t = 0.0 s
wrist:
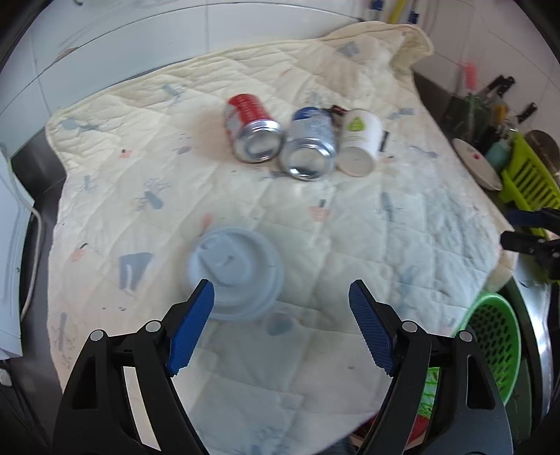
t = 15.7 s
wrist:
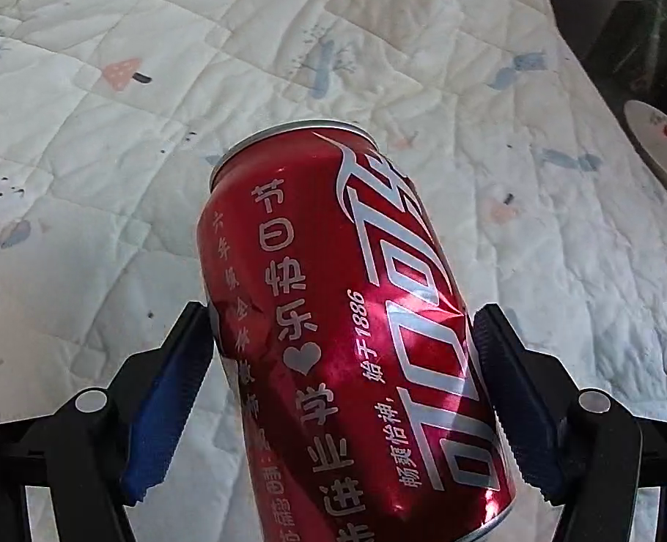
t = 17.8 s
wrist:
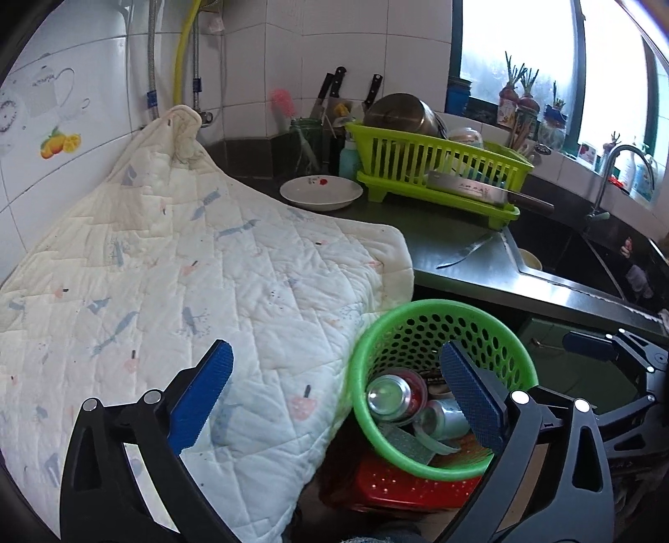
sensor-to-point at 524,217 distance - 67.1 cm
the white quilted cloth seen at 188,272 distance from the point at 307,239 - 20.3 cm
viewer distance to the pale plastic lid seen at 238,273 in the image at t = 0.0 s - 17.7 cm
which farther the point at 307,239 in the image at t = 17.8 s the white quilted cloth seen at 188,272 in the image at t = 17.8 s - The point at 307,239 in the image at t = 17.8 s
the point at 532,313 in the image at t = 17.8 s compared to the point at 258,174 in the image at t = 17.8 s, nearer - The point at 532,313 in the image at t = 17.8 s
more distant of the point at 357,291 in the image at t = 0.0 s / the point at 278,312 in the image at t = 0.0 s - The point at 278,312 in the image at t = 0.0 s
